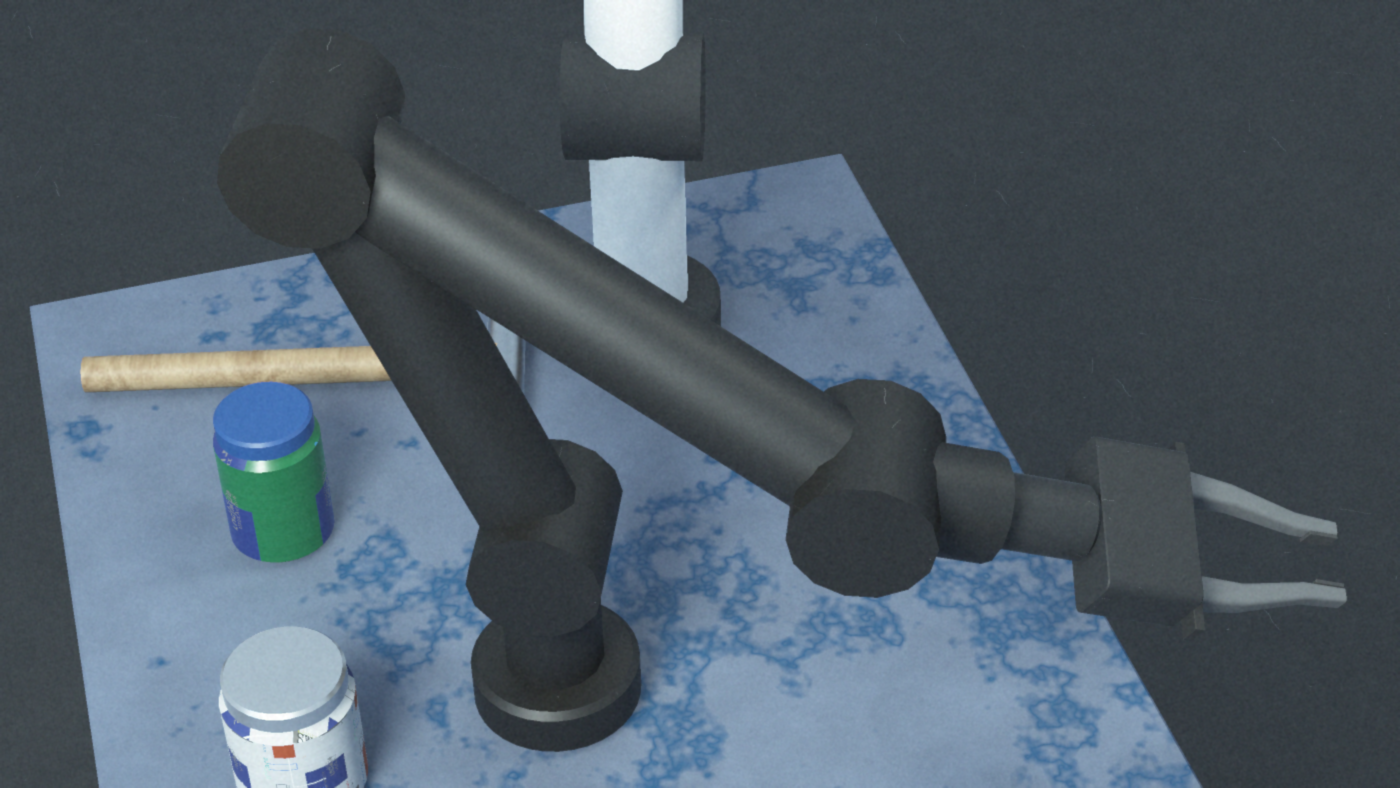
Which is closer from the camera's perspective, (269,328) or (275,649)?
(275,649)

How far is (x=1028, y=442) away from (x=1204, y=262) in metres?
0.39

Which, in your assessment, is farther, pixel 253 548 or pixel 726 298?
pixel 726 298

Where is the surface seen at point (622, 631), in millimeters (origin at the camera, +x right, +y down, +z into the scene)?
(-47, 144, 1528)

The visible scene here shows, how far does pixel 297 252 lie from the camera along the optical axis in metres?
3.01

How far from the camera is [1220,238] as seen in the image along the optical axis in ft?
9.83

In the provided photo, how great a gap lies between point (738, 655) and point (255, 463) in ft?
1.06

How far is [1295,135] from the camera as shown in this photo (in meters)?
3.15

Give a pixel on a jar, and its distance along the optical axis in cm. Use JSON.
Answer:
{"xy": [272, 472], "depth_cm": 156.7}

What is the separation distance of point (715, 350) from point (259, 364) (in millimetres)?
557

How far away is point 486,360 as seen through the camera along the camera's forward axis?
135.5cm

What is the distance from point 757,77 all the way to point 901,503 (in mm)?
2062

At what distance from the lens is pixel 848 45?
3318 mm

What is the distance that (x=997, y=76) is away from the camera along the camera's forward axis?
325.8 cm

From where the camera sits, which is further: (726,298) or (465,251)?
(726,298)

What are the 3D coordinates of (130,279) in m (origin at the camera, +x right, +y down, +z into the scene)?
(-0.671, -0.135, 2.974)

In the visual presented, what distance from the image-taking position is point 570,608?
56.18 inches

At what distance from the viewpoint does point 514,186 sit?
10.165 ft
